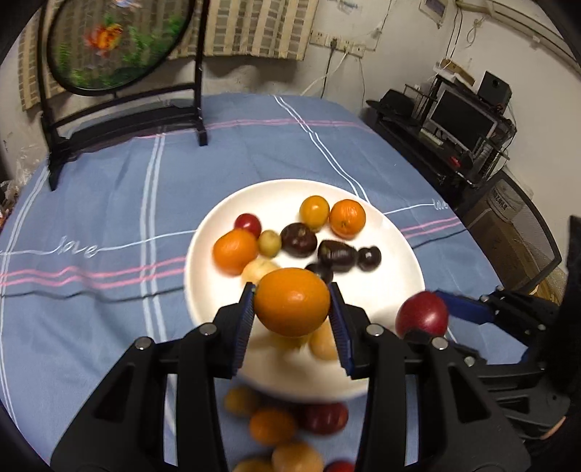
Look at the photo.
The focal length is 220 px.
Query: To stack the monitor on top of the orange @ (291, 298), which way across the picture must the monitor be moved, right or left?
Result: left
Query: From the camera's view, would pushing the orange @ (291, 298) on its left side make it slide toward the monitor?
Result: yes
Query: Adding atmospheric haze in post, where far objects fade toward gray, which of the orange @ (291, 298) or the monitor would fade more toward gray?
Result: the monitor
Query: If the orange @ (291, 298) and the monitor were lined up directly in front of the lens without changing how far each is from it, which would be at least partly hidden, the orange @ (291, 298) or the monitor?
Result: the monitor
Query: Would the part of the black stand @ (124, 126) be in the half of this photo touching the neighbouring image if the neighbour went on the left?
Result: yes
